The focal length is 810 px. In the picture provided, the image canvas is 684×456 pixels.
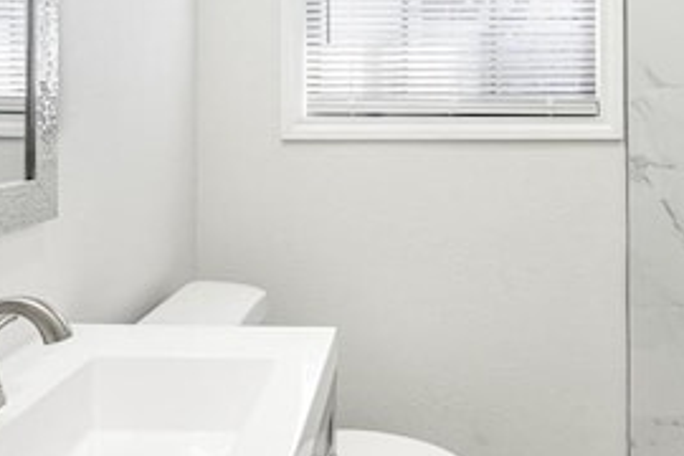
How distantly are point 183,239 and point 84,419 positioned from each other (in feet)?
3.33

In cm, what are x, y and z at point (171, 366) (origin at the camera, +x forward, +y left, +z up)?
(126, 25, -20)

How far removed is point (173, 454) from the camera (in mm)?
1197

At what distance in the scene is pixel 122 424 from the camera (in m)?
1.26

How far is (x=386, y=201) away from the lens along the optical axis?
2279 millimetres

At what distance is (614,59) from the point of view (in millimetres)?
2147

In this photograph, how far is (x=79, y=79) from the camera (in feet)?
4.92

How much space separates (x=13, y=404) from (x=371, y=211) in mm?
1302

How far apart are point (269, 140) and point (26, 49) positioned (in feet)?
3.44

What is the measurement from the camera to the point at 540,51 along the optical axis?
2197mm

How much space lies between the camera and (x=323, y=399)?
122 centimetres

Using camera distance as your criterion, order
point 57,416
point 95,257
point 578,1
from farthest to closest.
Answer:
point 578,1 → point 95,257 → point 57,416

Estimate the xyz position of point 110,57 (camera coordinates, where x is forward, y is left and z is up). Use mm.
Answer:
(1638, 467, 351)

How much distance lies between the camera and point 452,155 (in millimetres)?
2241

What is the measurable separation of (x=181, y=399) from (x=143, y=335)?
0.56 ft

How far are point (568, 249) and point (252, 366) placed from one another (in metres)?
1.27

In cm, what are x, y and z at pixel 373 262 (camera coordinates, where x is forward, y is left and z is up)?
(231, -9, -9)

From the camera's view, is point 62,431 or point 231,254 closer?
point 62,431

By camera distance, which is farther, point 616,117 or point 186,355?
point 616,117

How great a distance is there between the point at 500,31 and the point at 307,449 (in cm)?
147

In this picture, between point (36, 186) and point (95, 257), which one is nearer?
point (36, 186)

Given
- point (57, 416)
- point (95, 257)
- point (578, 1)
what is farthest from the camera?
point (578, 1)

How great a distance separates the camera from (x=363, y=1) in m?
2.24
